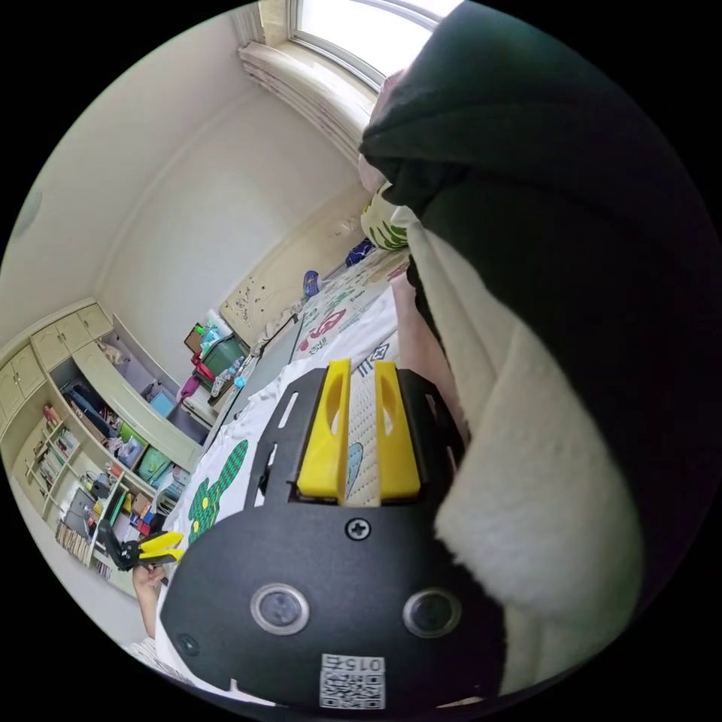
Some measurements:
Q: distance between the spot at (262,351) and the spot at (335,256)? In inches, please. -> 51.1
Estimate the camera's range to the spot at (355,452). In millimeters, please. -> 251
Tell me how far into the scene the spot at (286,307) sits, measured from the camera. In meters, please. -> 2.192
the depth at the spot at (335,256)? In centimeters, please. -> 217.8
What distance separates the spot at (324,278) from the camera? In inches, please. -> 86.7
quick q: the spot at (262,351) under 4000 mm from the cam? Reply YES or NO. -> YES
